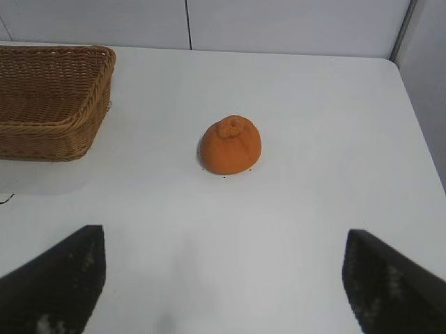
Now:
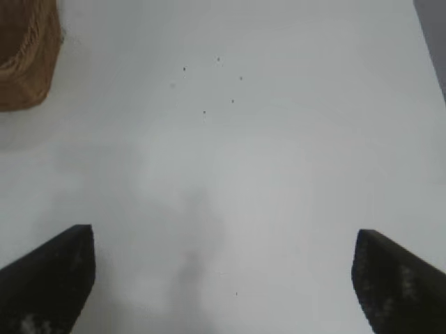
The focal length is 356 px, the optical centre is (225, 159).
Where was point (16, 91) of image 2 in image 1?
[65, 144]
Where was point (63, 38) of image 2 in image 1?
[108, 108]
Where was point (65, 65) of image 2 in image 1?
[107, 129]
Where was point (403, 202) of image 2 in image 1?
hidden
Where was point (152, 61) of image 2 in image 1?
[182, 134]
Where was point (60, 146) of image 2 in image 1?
[92, 195]
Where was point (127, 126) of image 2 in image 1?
[153, 184]
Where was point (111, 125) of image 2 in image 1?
[139, 182]
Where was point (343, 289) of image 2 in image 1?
out of view
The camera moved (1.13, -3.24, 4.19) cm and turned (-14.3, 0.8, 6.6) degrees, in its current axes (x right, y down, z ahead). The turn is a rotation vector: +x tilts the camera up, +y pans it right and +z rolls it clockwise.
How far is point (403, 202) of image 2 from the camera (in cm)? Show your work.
In image 1: hidden, so can't triangulate
Depth by eye ~ 35.0 cm
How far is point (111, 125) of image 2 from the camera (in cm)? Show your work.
In image 1: (139, 182)
Lens distortion: small
Without the rotation = (139, 182) rotated by (14.3, -0.8, -6.6) degrees = (131, 103)
Parallax in y = 103 - 125 = -22 px
Pixels from centre = 103 - 159 = -56 px
Depth = (focal length * move down - pixels from centre * move ahead) / parallax = (356 * (-3.24) - (-56) * 4.19) / (-22) = (-1153.44 - (-234.64)) / (-22) = -918.8 / (-22) = 41.8 cm
